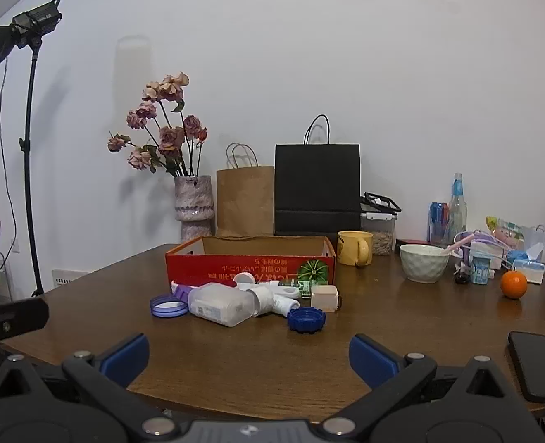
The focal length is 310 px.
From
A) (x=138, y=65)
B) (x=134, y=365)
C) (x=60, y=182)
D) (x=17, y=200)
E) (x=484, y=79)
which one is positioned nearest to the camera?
(x=134, y=365)

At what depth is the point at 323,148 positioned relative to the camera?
885mm

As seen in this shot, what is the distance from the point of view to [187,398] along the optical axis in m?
0.258

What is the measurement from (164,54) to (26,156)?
2.180ft

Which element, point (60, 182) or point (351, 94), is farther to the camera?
point (60, 182)

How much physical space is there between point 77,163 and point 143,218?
47.0 cm

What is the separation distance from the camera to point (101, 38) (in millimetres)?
1112

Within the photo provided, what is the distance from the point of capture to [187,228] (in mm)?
1002

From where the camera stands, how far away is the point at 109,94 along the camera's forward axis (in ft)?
3.716

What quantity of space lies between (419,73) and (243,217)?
79.6 centimetres

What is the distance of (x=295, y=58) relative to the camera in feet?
3.187

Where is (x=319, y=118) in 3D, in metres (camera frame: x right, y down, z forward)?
(0.159, -0.346, 0.981)

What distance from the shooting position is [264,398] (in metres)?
0.264

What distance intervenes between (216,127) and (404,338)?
92.2 cm

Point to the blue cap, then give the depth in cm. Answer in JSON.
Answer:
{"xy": [306, 320], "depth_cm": 40.4}

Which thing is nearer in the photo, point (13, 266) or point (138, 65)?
point (138, 65)

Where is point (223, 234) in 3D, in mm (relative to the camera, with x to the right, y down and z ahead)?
(-163, 43, 1023)

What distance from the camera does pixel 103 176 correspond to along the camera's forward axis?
1181 millimetres
